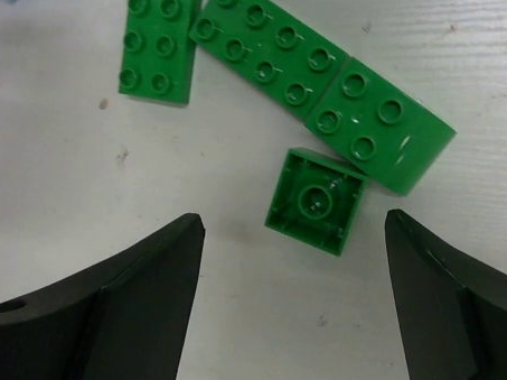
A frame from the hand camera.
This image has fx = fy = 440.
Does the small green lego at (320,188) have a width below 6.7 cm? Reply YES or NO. YES
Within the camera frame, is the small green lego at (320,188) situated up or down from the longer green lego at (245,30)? down
